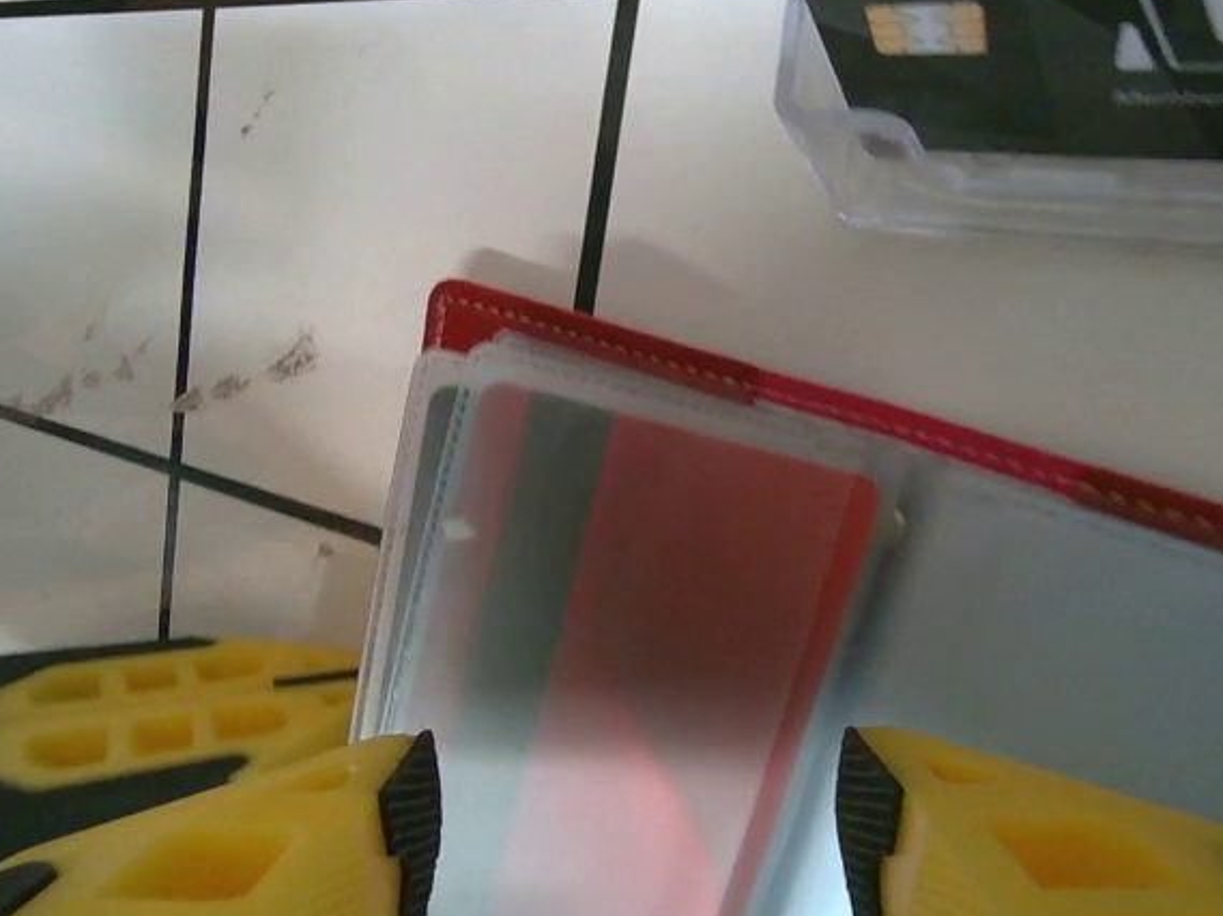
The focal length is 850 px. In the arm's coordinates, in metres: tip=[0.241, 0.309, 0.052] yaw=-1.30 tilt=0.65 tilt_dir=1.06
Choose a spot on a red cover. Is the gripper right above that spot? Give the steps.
Red cover: at (469, 312)
Where the gripper would land: (762, 682)
Gap right in the picture ≈ -0.044 m
Gap up in the picture ≈ 0.059 m
Picture right, in the arm's axes = (cos(yaw), sin(yaw)) = (cos(-1.30), sin(-1.30)) = (0.267, -0.964)
Picture up, in the arm's axes = (-sin(yaw), cos(yaw)) = (0.964, 0.267)
Move = gap right × picture right + gap up × picture up = -0.044 × (0.267, -0.964) + 0.059 × (0.964, 0.267) = (0.045, 0.058) m
Target = tip + move = (0.241, 0.309) + (0.045, 0.058) = (0.286, 0.367) m
Distance to move = √(0.045² + 0.058²) = 0.073 m
Lined up (within 0.02 m)? 0.073 ≥ 0.02, so no
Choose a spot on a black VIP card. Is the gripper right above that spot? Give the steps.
Black VIP card: at (1045, 46)
Where the gripper would land: (762, 682)
Gap right in the picture ≈ 0.040 m
Gap up in the picture ≈ 0.074 m
Picture right, in the arm's axes = (cos(yaw), sin(yaw)) = (cos(-1.30), sin(-1.30)) = (0.267, -0.964)
Picture up, in the arm's axes = (-sin(yaw), cos(yaw)) = (0.964, 0.267)
Move = gap right × picture right + gap up × picture up = 0.040 × (0.267, -0.964) + 0.074 × (0.964, 0.267) = (0.082, -0.019) m
Target = tip + move = (0.241, 0.309) + (0.082, -0.019) = (0.323, 0.290) m
Distance to move = √(0.082² + (-0.019)²) = 0.084 m
Lined up (within 0.02 m)? 0.084 ≥ 0.02, so no
